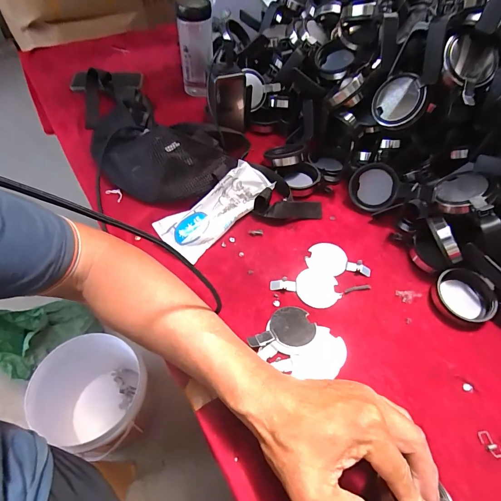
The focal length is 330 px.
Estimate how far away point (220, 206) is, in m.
0.47
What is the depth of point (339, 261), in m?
0.45
